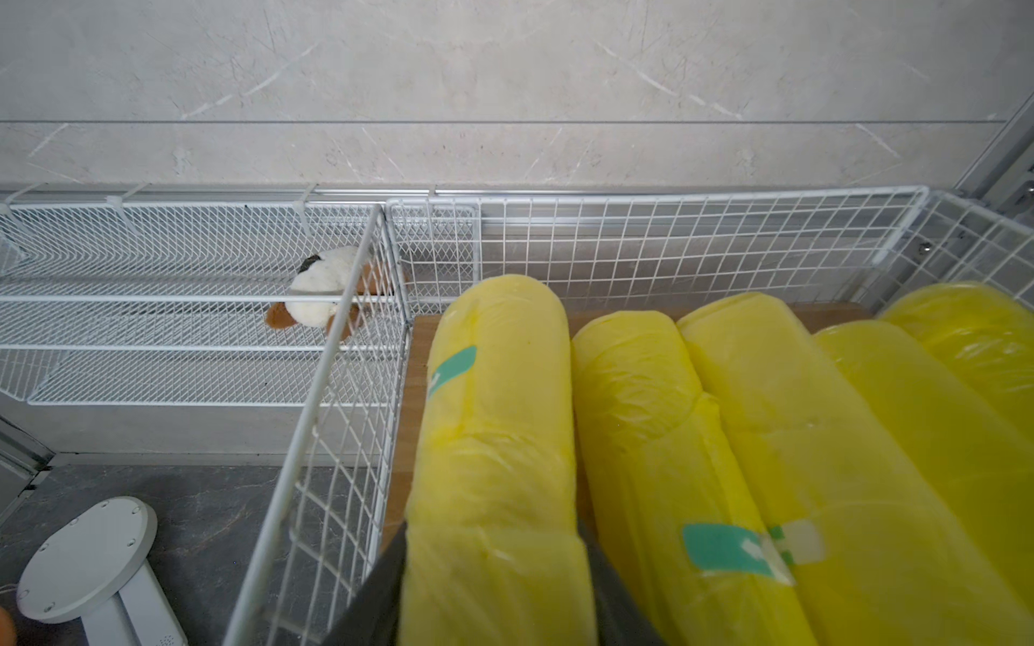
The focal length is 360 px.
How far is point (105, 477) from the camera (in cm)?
56.5
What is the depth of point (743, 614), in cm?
8.2
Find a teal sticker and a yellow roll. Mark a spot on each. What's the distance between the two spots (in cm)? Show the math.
Teal sticker: pixel (723, 548), depth ≈ 9.1 cm
Yellow roll: pixel (662, 469), depth ≈ 10.8 cm
Offset across the image ≈ 1.4 cm
Depth offset = 10.8 - 9.1 = 1.7 cm
Total distance = √(offset across the image² + depth offset²) = √(1.4² + 1.7²) = 2.2 cm
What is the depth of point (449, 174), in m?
0.31
